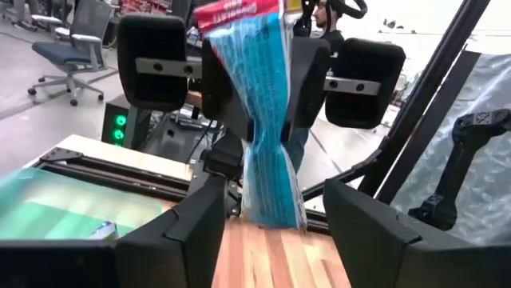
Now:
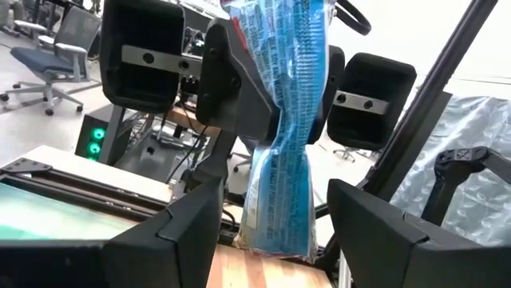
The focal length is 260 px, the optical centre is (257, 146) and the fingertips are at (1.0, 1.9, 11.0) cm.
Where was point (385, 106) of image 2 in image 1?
[377, 87]
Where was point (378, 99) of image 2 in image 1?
[371, 81]
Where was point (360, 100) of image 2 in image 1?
[351, 84]
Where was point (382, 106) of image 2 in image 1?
[374, 87]
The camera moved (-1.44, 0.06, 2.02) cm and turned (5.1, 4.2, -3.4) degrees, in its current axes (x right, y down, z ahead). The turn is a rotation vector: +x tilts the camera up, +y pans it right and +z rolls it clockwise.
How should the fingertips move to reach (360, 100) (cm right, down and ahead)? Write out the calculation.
Match in image 1: (351, 84)
Lens distortion: small
With the camera's turn undone = (351, 84) rotated by (-5.1, -4.2, 3.4) degrees = (331, 114)
Shift in x = 331 - 360 = -29 px
Pixels from centre = 331 - 257 = 74 px
Depth = (focal length × move right - pixels from centre × move ahead) / shift = (260 × (-1.44) - 74 × 2.02) / (-29) = (-374.4 - 149.48) / (-29) = -523.88 / (-29) = 18.1 cm
Right of the camera = (x - centre x) × depth / focal length = (360 - 257) × 18.1 / 260 = 7.2 cm
Down from the camera = (y - centre y) × depth / focal length = (100 - 146) × 18.1 / 260 = -3.2 cm
Offset = (right, down, depth) - fingertips = (7.2, -3.2, 18.1) - (1.0, 1.9, 11.0) = (6.2, -5.1, 7.1) cm
Would the fingertips close on that exact spot? no
